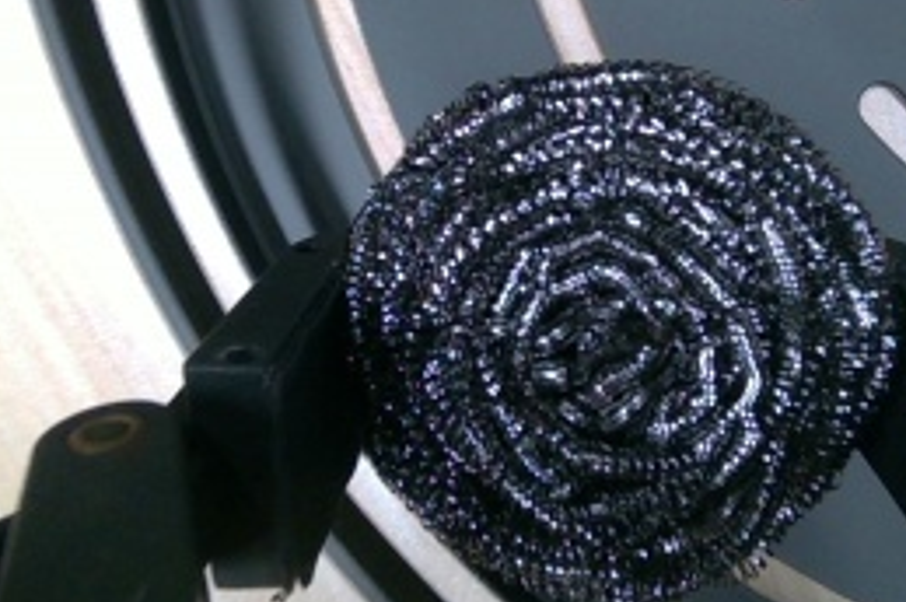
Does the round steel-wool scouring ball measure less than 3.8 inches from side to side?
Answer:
Yes
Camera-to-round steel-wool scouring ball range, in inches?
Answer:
2.9 inches
